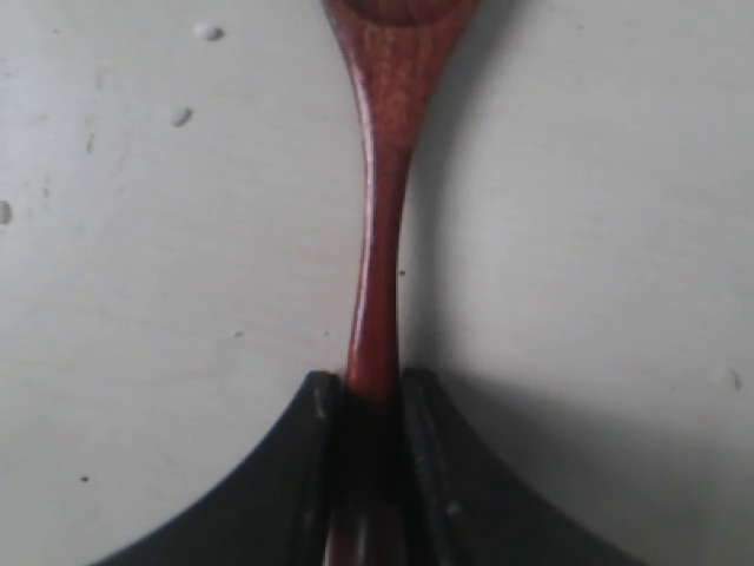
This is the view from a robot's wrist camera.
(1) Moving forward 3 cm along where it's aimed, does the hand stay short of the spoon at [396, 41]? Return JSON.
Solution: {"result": false}
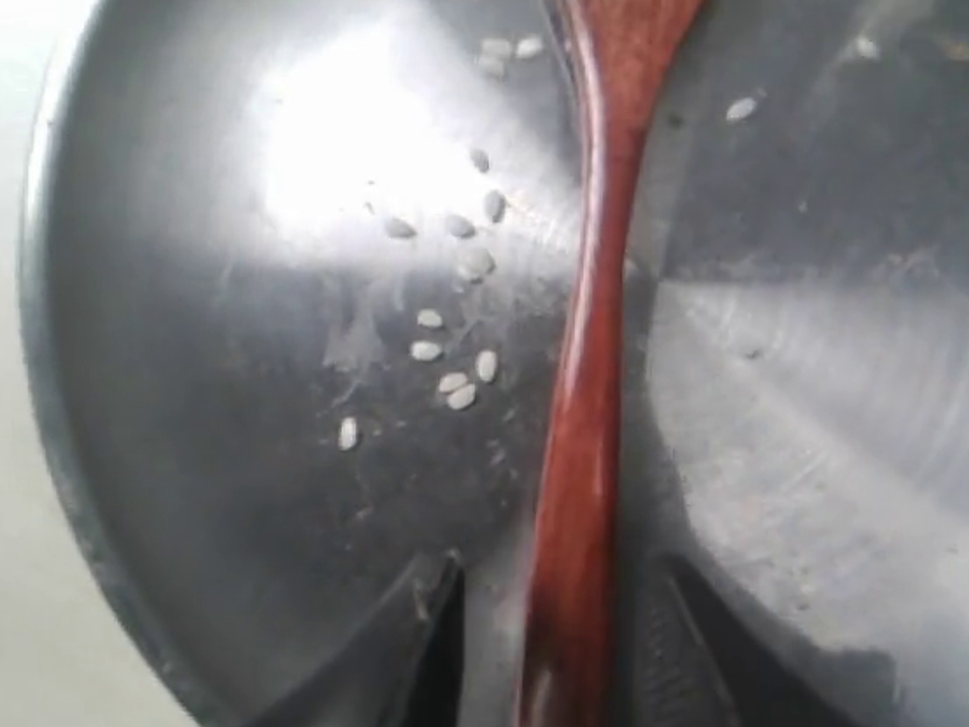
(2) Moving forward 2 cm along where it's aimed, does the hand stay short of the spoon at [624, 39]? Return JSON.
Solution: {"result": true}
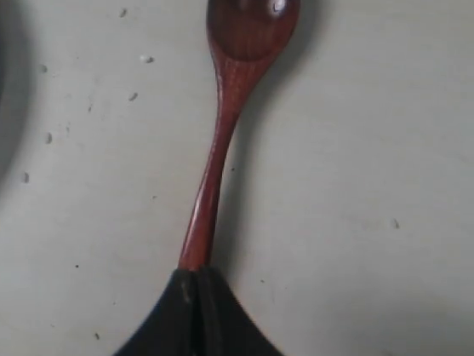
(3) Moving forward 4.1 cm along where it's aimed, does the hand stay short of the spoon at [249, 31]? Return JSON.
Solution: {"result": true}
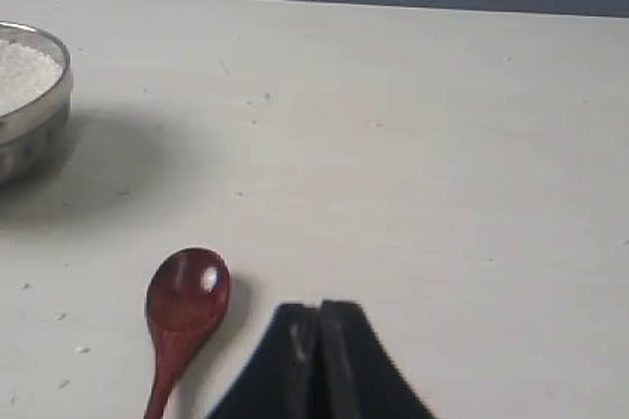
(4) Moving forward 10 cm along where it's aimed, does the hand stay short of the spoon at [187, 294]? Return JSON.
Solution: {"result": true}
